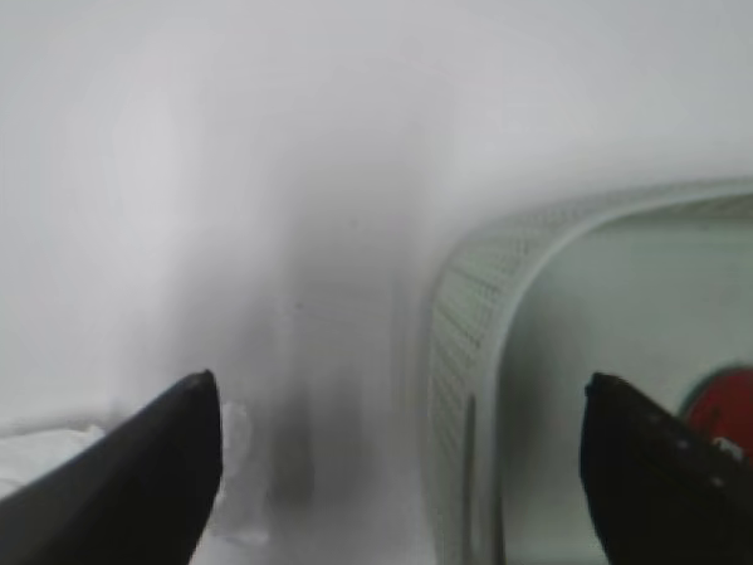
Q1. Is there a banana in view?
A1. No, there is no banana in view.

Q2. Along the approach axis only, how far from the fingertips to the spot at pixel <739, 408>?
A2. 7.8 centimetres

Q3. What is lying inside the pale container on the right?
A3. A rounded red object

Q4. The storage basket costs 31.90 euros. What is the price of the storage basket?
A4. 31.90 euros

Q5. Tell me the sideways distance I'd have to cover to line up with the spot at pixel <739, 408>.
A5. 11.5 centimetres right

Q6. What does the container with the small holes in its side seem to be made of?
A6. Plastic

